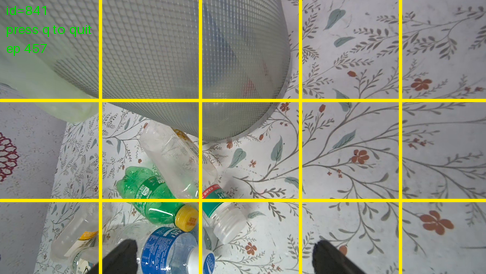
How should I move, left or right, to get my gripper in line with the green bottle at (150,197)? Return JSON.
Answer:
{"value": "left"}
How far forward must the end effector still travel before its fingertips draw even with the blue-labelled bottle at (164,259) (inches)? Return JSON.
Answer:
{"value_in": 3}
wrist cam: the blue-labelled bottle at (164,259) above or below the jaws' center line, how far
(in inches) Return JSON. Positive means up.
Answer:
{"up_in": -5}
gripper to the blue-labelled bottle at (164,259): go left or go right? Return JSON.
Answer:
{"value": "left"}
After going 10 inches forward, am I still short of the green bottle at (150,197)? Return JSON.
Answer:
{"value": false}
